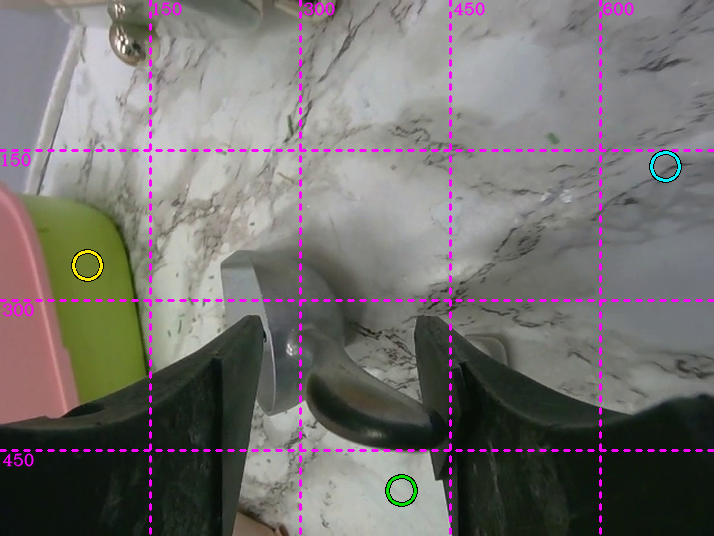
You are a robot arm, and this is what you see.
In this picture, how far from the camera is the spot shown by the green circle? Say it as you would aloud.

two hundred thirty-eight millimetres

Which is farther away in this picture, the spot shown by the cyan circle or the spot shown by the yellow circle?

the spot shown by the yellow circle

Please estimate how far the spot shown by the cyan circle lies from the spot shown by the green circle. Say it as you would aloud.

one hundred ninety-eight millimetres

